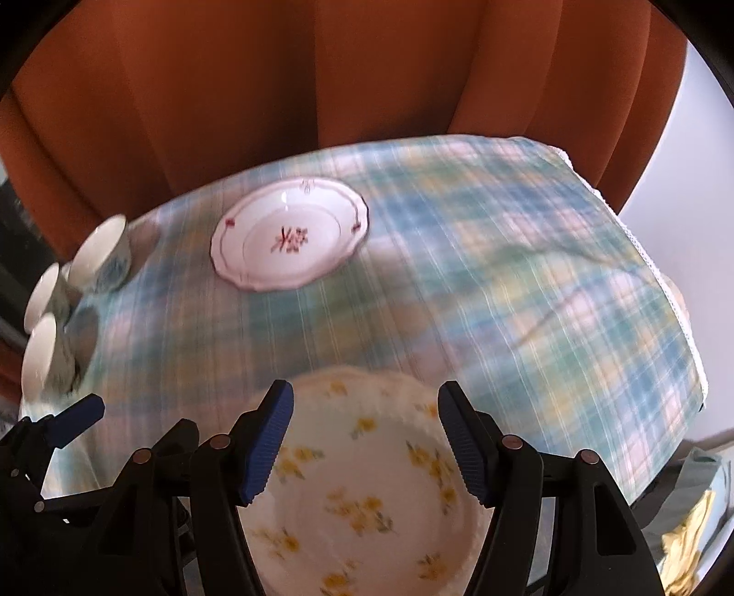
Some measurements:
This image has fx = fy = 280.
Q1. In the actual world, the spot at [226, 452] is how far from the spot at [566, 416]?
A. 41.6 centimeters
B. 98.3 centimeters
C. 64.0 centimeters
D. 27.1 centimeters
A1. D. 27.1 centimeters

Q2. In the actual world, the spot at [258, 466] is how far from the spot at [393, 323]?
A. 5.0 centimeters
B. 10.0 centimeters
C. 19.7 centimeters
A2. C. 19.7 centimeters

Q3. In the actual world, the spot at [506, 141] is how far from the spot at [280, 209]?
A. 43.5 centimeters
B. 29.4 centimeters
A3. A. 43.5 centimeters

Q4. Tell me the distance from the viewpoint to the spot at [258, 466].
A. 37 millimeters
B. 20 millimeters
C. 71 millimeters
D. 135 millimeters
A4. C. 71 millimeters

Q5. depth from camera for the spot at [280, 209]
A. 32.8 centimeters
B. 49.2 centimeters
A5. A. 32.8 centimeters

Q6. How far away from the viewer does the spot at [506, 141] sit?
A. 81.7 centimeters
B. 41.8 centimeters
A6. B. 41.8 centimeters

